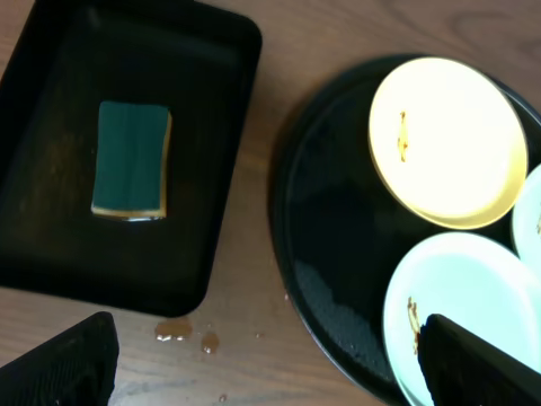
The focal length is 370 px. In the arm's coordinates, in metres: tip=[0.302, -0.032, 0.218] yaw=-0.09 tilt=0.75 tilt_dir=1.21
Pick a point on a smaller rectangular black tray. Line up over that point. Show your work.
Smaller rectangular black tray: at (18, 226)
Where the gripper would land: (203, 309)
Error right in the picture ~ -0.148 m
Error up in the picture ~ 0.064 m
Picture right, in the arm's axes = (cos(yaw), sin(yaw)) = (cos(-0.09), sin(-0.09)) = (0.996, -0.090)
Picture up, in the arm's axes = (-sin(yaw), cos(yaw)) = (0.090, 0.996)
Move = error right * picture right + error up * picture up = -0.148 * (0.996, -0.090) + 0.064 * (0.090, 0.996) = (-0.142, 0.077) m
New position = tip + move = (0.302, -0.032) + (-0.142, 0.077) = (0.160, 0.045) m
Length of the move = sqrt((-0.142)**2 + 0.077**2) = 0.162 m
Lined up to begin with (within 0.02 m)? 0.162 >= 0.02, so no
